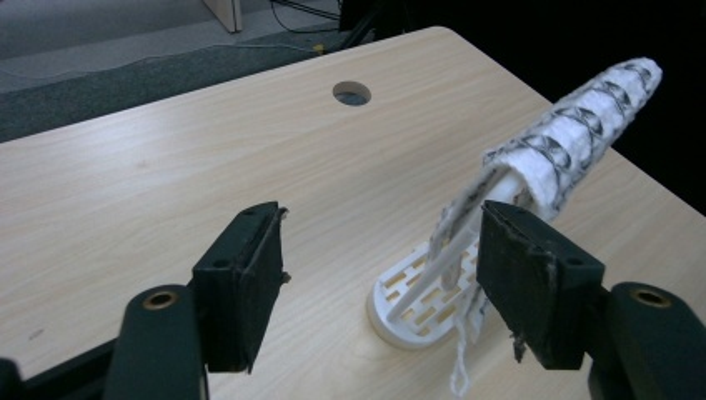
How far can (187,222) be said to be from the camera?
318 millimetres

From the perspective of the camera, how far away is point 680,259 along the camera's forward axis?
1.227 feet

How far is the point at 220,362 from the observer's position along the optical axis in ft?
0.233

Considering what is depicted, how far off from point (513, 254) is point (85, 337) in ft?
0.970

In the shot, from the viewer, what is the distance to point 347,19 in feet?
4.812

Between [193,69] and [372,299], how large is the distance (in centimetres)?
146.1

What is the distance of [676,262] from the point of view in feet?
1.215

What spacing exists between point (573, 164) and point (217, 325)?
0.151 metres

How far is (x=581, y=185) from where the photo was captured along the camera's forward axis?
0.417 m

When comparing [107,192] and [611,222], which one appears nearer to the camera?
[107,192]

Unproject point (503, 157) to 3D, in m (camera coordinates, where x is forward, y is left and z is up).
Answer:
(0.147, -0.061, 0.017)

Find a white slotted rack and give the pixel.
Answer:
[417, 300]

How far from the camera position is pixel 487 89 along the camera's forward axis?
1.662 feet

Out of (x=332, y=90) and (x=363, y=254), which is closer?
(x=363, y=254)

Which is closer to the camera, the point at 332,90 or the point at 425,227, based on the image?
the point at 425,227

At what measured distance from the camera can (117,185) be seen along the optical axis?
329 mm

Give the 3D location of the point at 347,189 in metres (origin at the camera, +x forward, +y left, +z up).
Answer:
(0.365, 0.006, 0.011)

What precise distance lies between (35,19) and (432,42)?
5.763 ft
